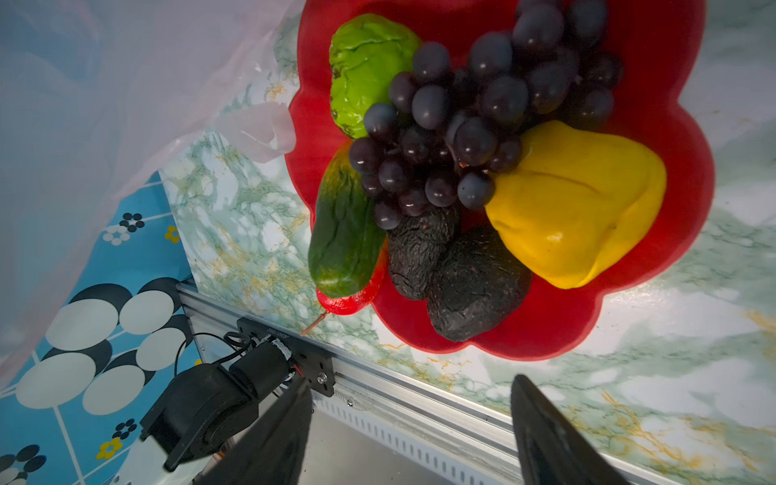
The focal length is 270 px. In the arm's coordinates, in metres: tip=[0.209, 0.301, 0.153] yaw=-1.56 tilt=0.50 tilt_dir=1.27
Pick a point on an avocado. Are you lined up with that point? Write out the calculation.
Avocado: at (481, 280)
Where the gripper would land: (466, 289)
Gap right in the picture: about 0.007 m
Gap up in the picture: about 0.005 m
Picture right, in the arm's axes = (cos(yaw), sin(yaw)) = (cos(-1.56), sin(-1.56)) = (0.011, -1.000)
Picture up, in the arm's axes = (-sin(yaw), cos(yaw)) = (1.000, 0.011)
Move = gap right * picture right + gap up * picture up = 0.007 * (0.011, -1.000) + 0.005 * (1.000, 0.011) = (0.005, -0.007) m
New position = tip + move = (0.209, 0.301) + (0.005, -0.007) = (0.214, 0.294) m
Length of the move = sqrt(0.005^2 + (-0.007)^2) = 0.009 m
Lined up (within 0.02 m)? 0.009 < 0.02, so yes
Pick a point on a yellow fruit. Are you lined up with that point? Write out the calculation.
Yellow fruit: at (572, 209)
Where the gripper would land: (466, 289)
Gap right in the picture: about 0.045 m
Gap up in the picture: about 0.054 m
Picture right, in the arm's axes = (cos(yaw), sin(yaw)) = (cos(-1.56), sin(-1.56)) = (0.011, -1.000)
Picture up, in the arm's axes = (-sin(yaw), cos(yaw)) = (1.000, 0.011)
Move = gap right * picture right + gap up * picture up = 0.045 * (0.011, -1.000) + 0.054 * (1.000, 0.011) = (0.054, -0.044) m
New position = tip + move = (0.209, 0.301) + (0.054, -0.044) = (0.263, 0.257) m
Length of the move = sqrt(0.054^2 + (-0.044)^2) = 0.070 m
Lined up (within 0.02 m)? 0.070 >= 0.02, so no
